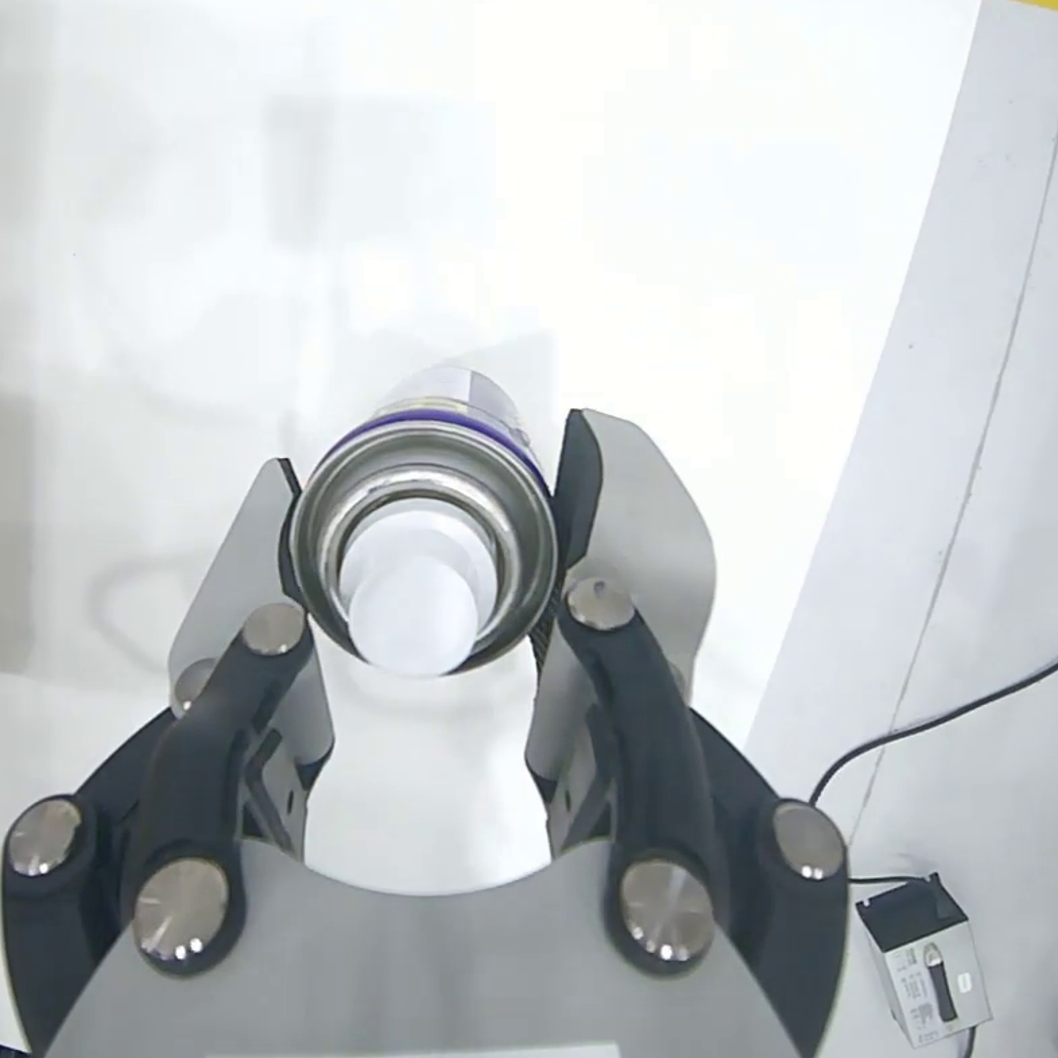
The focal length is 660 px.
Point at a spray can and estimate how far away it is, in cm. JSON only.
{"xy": [423, 546], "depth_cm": 8.9}
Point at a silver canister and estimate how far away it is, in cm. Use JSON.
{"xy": [448, 437], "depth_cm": 9.8}
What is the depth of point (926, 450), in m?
0.767
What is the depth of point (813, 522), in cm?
21.1
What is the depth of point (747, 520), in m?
0.212
